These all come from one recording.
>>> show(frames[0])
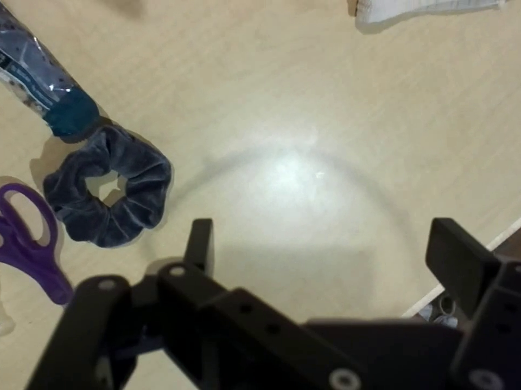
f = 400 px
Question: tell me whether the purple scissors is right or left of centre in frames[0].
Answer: left

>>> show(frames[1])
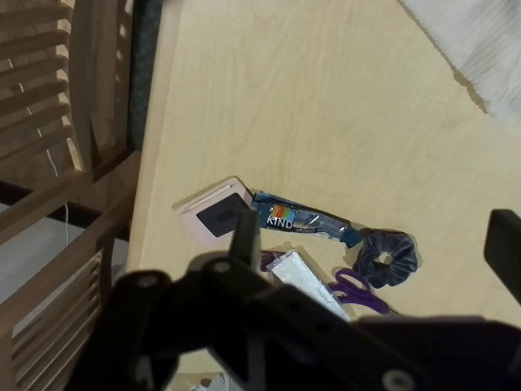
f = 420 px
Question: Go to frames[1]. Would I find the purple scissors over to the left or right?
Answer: right

